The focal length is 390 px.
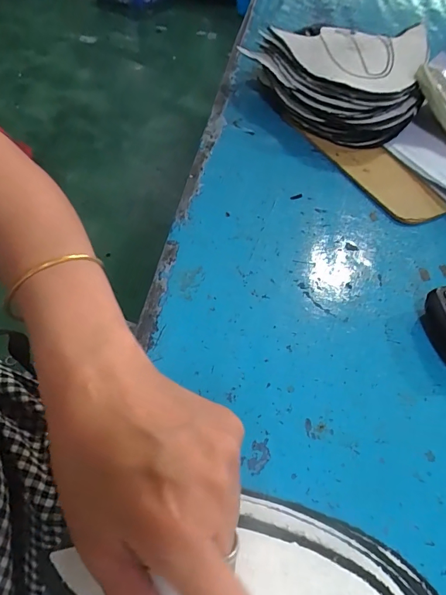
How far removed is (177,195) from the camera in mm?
1500

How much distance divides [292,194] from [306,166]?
58 millimetres

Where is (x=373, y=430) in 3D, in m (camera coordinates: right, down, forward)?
(0.098, 0.087, 0.254)

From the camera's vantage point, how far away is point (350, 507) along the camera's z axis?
0.23m

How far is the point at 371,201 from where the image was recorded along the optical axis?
1.321ft

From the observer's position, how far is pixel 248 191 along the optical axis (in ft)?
1.28

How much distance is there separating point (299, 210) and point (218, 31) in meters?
2.31

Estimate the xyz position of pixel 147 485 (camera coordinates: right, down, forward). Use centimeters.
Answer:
(-2.8, 6.9, 14.3)

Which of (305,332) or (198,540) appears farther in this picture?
(305,332)

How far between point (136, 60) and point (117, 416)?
2.32 metres

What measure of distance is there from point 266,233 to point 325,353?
12.8 cm

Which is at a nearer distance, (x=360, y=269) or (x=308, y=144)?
(x=360, y=269)

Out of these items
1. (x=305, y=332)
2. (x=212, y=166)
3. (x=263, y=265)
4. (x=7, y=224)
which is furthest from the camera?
(x=212, y=166)

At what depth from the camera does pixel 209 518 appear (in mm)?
141

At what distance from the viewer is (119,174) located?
1.63 m

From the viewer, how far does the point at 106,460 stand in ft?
0.50

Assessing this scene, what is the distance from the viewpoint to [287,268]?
335 millimetres

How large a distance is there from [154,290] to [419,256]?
0.24 meters

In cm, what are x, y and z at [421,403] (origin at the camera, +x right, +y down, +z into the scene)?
(13.7, 7.4, 27.0)

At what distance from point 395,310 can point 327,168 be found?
0.19 metres

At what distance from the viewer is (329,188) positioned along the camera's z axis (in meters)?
0.41

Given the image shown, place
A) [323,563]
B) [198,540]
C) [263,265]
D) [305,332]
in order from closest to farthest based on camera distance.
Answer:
[198,540] → [323,563] → [305,332] → [263,265]

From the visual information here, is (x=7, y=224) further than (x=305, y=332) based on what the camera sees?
No
